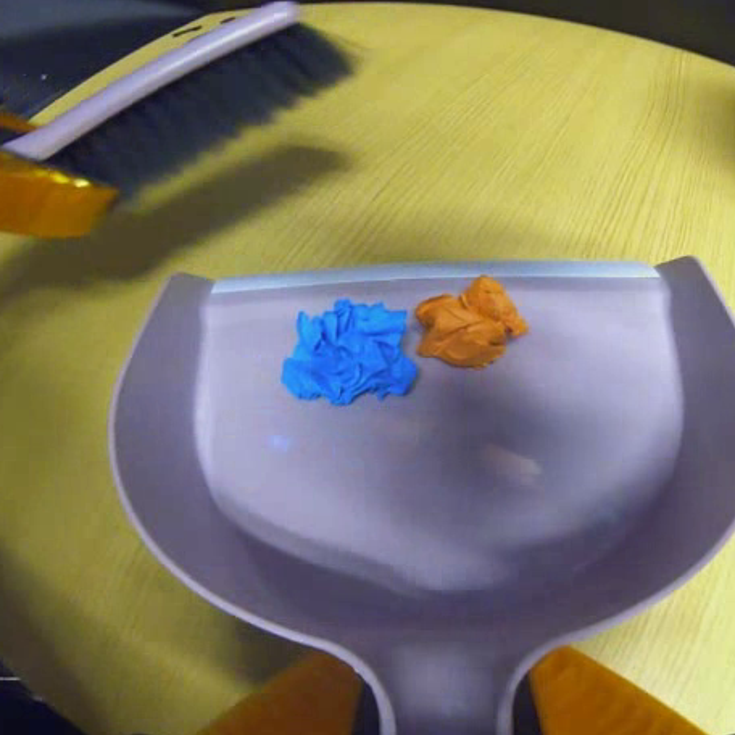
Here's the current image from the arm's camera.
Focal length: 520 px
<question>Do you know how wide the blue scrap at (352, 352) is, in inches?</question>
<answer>1.5 inches</answer>
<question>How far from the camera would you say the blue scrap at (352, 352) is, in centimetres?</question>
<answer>16.4 centimetres</answer>
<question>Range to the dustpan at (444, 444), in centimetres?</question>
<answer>15.5 centimetres</answer>
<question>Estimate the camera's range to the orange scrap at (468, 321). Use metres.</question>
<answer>0.161 metres</answer>
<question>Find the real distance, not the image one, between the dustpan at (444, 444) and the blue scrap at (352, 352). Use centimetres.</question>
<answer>4.5 centimetres</answer>
